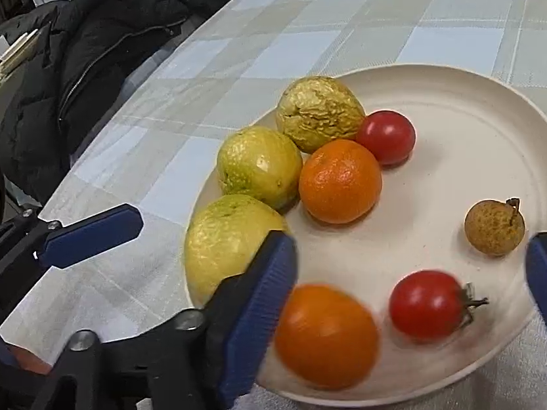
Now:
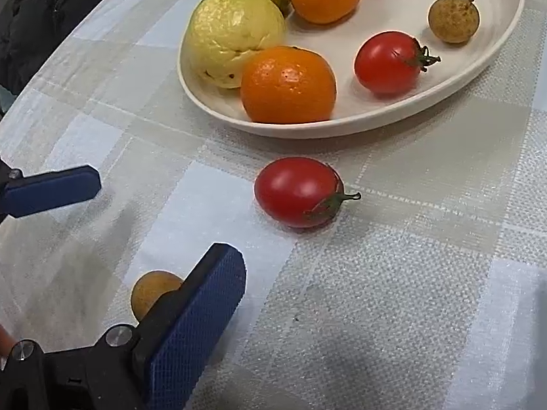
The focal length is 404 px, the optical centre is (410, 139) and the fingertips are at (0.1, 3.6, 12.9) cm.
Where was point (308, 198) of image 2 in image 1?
out of view
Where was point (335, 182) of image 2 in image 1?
out of view
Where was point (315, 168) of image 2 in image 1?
out of view
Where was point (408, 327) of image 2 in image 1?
out of view
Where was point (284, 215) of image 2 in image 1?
out of view
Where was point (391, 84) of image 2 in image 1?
[434, 335]
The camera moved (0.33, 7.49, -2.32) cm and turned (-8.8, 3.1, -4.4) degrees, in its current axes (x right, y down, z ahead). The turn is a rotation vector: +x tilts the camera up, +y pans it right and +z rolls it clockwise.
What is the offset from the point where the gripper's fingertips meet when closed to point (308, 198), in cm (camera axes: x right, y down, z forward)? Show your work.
In image 1: out of view, so can't triangulate
Depth ≈ 13.7 cm
Right of the camera ≈ -3.6 cm
Down from the camera ≈ 2.1 cm
From the fingertips = (right, down, depth) - fingertips = (-3.6, 2.1, 13.7) - (0.1, 3.6, 12.9) = (-3.7, -1.5, 0.8) cm
Would the fingertips close on that exact spot? maybe
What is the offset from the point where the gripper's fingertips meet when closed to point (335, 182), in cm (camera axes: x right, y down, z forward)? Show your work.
In image 1: out of view, so can't triangulate
Depth ≈ 14.5 cm
Right of the camera = (x - centre x) * depth / focal length = (335 - 410) * 14.5 / 404 = -2.7 cm
Down from the camera = (y - centre y) * depth / focal length = (182 - 139) * 14.5 / 404 = 1.5 cm
From the fingertips = (right, down, depth) - fingertips = (-2.7, 1.5, 14.5) - (0.1, 3.6, 12.9) = (-2.8, -2.1, 1.6) cm
Would the fingertips close on that exact spot? no
